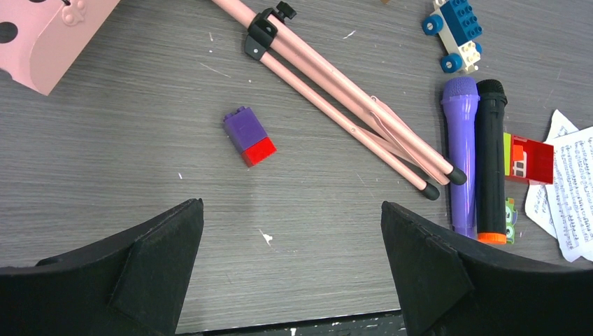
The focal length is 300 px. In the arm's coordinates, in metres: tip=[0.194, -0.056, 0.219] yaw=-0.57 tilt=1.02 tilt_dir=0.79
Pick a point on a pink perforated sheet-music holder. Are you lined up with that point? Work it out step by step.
Pink perforated sheet-music holder: at (58, 26)
Spot straight below the gripper: (234, 205)
Offset right in the picture ≈ -0.142 m
Offset up in the picture ≈ 0.127 m
Picture right, in the arm's axes = (cos(yaw), sin(yaw)) = (cos(-0.57), sin(-0.57)) = (0.842, -0.540)
Picture up, in the arm's axes = (-sin(yaw), cos(yaw)) = (0.540, 0.842)
Move = offset right · picture right + offset up · picture up = -0.142 · (0.842, -0.540) + 0.127 · (0.540, 0.842) = (-0.051, 0.184) m
Goal = tip + move = (0.194, -0.056) + (-0.051, 0.184) = (0.143, 0.128) m
Length of the move = √((-0.051)² + 0.184²) = 0.191 m
Lined up (within 0.02 m)? 0.191 ≥ 0.02, so no
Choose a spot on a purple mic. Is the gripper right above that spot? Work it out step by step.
Purple mic: at (460, 101)
Spot straight below the gripper: (234, 205)
Offset right in the picture ≈ 0.302 m
Offset up in the picture ≈ 0.144 m
Picture right, in the arm's axes = (cos(yaw), sin(yaw)) = (cos(-0.57), sin(-0.57)) = (0.842, -0.540)
Picture up, in the arm's axes = (-sin(yaw), cos(yaw)) = (0.540, 0.842)
Move = offset right · picture right + offset up · picture up = 0.302 · (0.842, -0.540) + 0.144 · (0.540, 0.842) = (0.332, -0.042) m
Goal = tip + move = (0.194, -0.056) + (0.332, -0.042) = (0.526, -0.098) m
Length of the move = √(0.332² + (-0.042)²) = 0.335 m
Lined up (within 0.02 m)? 0.335 ≥ 0.02, so no
